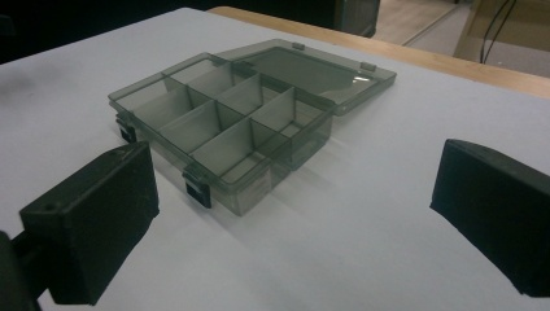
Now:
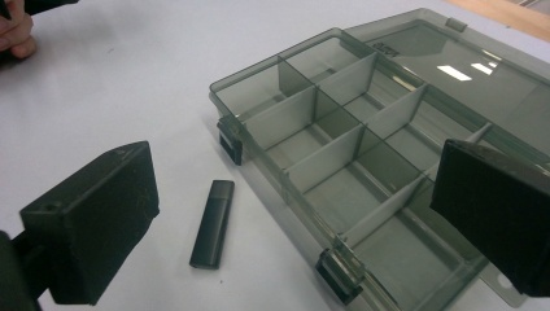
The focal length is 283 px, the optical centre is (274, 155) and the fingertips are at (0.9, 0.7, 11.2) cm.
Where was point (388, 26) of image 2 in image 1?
[252, 51]
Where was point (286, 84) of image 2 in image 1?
[173, 93]
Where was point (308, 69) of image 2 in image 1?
[189, 81]
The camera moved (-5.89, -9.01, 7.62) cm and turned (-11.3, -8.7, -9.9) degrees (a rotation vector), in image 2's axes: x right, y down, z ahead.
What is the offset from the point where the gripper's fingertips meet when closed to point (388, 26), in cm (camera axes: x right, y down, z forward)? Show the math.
In image 1: (252, 51)
Lens distortion: small
Without the rotation = (252, 51) rotated by (11.3, 8.7, 9.9) degrees = (320, -17)
Shift in x = 320 − 388 = -68 px
Pixels from centre = 320 − 274 = 46 px
Depth = (focal length × move right − pixels from centre × move ahead) ÷ shift = (283 × (-5.89) − 46 × 7.62) ÷ (-68) = (-1666.87 − 350.52) ÷ (-68) = -2017.39 ÷ (-68) = 29.7 cm
Right of the camera = (x − centre x) × depth ÷ focal length = (388 − 274) × 29.7 ÷ 283 = 12.0 cm
Down from the camera = (y − centre y) × depth ÷ focal length = (26 − 155) × 29.7 ÷ 283 = -13.5 cm
From the fingertips = (right, down, depth) − fingertips = (12.0, -13.5, 29.7) − (0.9, 0.7, 11.2) = (11.1, -14.2, 18.5) cm
Would the fingertips close on that exact spot? no
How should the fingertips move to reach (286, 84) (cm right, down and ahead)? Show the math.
In image 1: (173, 93)
Lens distortion: small
Without the rotation = (173, 93) rotated by (11.3, 8.7, 9.9) degrees = (231, 21)
Shift in y = 21 − 84 = -63 px
Pixels from centre = 21 − 155 = -134 px
Depth = (focal length × move down − pixels from centre × move ahead) ÷ shift = (283 × (-9.01) − (-134) × 7.62) ÷ (-63) = (-2549.83 − (-1021.08)) ÷ (-63) = -1528.75 ÷ (-63) = 24.3 cm
Right of the camera = (x − centre x) × depth ÷ focal length = (286 − 274) × 24.3 ÷ 283 = 1.0 cm
Down from the camera = (y − centre y) × depth ÷ focal length = (84 − 155) × 24.3 ÷ 283 = -6.1 cm
From the fingertips = (right, down, depth) − fingertips = (1.0, -6.1, 24.3) − (0.9, 0.7, 11.2) = (0.1, -6.8, 13.1) cm
Would the fingertips close on that exact spot? no
